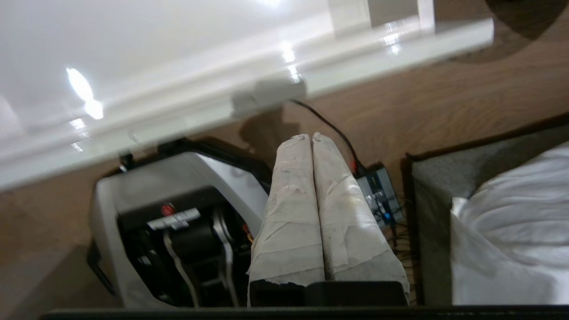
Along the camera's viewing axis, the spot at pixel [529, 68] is 0.845 meters out.
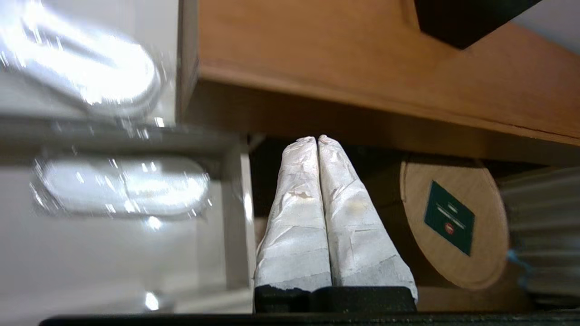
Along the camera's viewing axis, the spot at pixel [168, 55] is 0.407 meters out.
